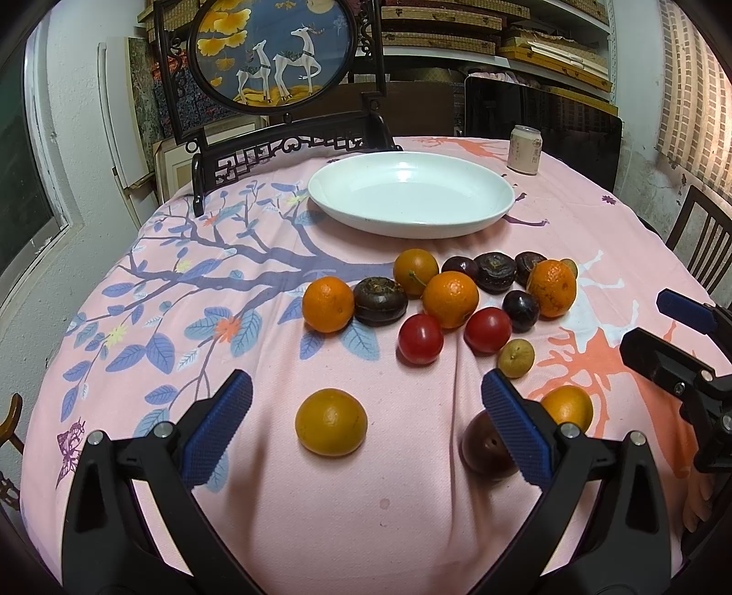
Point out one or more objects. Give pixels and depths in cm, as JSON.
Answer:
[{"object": "round yellow-orange citrus", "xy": [331, 422], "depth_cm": 12.3}]

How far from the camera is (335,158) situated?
0.511 metres

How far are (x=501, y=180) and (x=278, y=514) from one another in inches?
16.23

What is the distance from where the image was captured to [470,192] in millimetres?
358

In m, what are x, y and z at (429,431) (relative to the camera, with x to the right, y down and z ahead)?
(0.036, 0.080, 0.142)

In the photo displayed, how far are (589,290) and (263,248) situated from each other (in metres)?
0.341

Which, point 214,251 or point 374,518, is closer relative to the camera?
point 374,518

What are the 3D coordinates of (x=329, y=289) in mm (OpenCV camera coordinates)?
(-24, -1, 186)

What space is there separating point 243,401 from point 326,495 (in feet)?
0.233

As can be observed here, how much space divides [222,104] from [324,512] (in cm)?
53.0

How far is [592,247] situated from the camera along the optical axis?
0.869 feet

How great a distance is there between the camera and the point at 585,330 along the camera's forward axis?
0.180 meters

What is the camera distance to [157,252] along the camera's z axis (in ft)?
1.039

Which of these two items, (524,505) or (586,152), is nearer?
(524,505)

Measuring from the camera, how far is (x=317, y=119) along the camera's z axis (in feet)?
1.483

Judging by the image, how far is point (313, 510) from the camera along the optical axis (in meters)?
0.111

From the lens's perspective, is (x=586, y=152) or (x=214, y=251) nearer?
(x=214, y=251)

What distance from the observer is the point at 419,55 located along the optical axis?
0.883 meters
